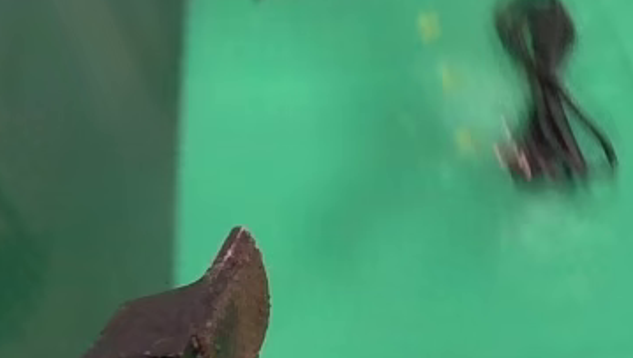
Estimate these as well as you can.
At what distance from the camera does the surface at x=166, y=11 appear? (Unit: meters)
Maybe 1.761 meters.
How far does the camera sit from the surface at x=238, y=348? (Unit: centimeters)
Close to 12.9 centimeters.
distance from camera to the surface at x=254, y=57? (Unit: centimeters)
About 58.5 centimeters.
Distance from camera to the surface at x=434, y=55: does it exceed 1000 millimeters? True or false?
false
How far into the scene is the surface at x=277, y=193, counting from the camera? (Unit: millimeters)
The surface at x=277, y=193 sits about 505 millimeters away.
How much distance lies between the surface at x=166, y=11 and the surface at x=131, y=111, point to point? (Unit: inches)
Roughly 11.9 inches in a straight line.
